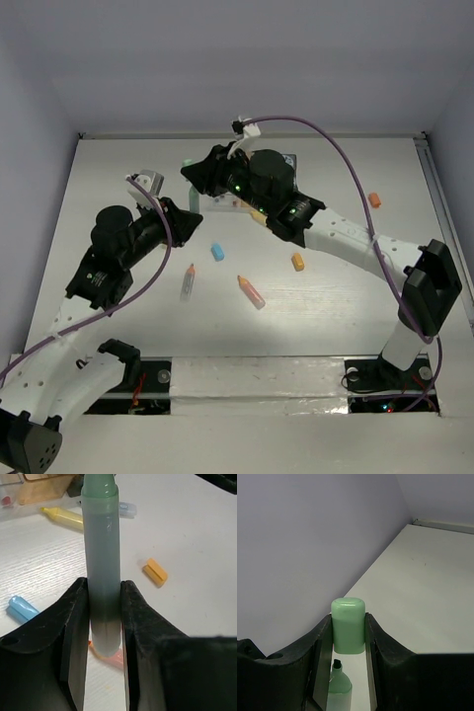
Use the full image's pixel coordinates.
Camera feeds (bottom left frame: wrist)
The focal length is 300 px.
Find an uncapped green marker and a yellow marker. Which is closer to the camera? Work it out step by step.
Uncapped green marker: at (102, 533), depth ≈ 11.5 cm
Yellow marker: at (62, 515), depth ≈ 45.3 cm
Depths: 11.5 < 45.3
Closer: uncapped green marker
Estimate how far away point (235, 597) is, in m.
0.554
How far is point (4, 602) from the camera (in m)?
0.374
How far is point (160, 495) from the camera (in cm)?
58.9
